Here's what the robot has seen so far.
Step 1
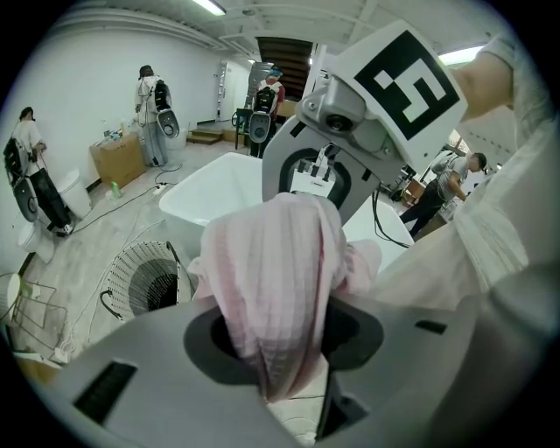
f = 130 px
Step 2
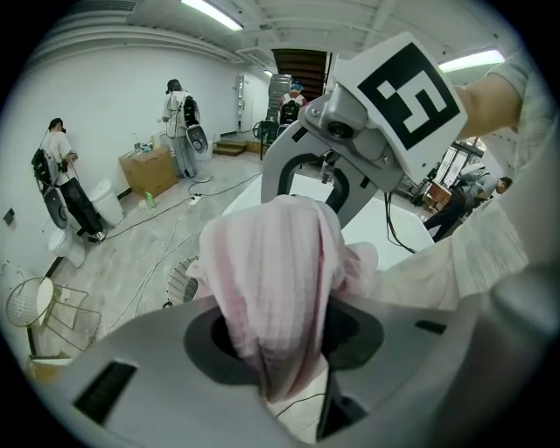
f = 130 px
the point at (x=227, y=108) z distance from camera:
10.0 feet.
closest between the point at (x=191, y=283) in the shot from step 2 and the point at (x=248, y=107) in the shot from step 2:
The point at (x=191, y=283) in the shot from step 2.
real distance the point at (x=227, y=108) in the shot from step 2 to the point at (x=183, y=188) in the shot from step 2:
10.4 feet.
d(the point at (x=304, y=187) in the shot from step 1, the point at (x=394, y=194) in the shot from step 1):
10.9 feet.
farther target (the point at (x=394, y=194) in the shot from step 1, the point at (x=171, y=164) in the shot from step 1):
The point at (x=394, y=194) in the shot from step 1.
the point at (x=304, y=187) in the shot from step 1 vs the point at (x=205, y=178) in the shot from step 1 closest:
The point at (x=205, y=178) in the shot from step 1.
